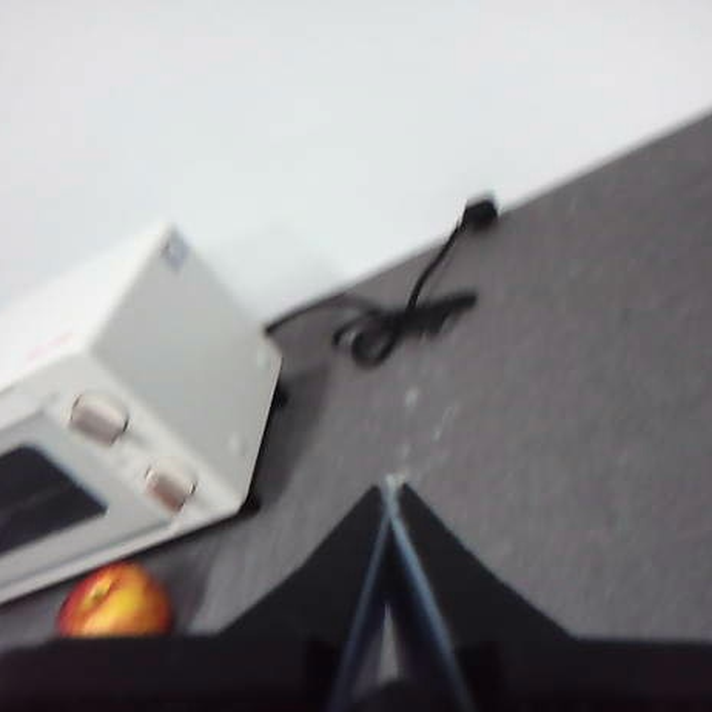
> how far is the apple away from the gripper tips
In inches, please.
16.3 inches
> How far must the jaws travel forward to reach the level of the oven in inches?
12.2 inches
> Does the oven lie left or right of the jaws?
left
